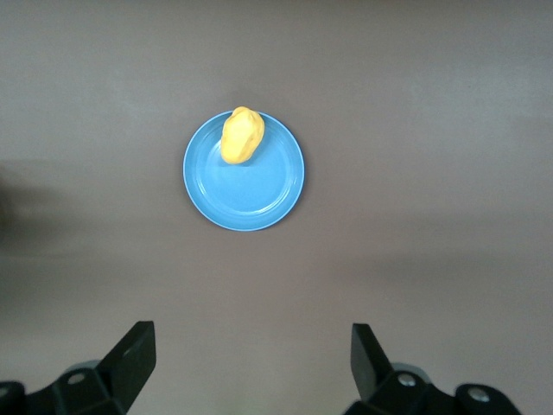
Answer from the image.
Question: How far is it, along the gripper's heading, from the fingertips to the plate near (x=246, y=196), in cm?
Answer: 41.5 centimetres

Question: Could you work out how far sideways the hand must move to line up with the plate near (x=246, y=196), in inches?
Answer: 1.6 inches to the left

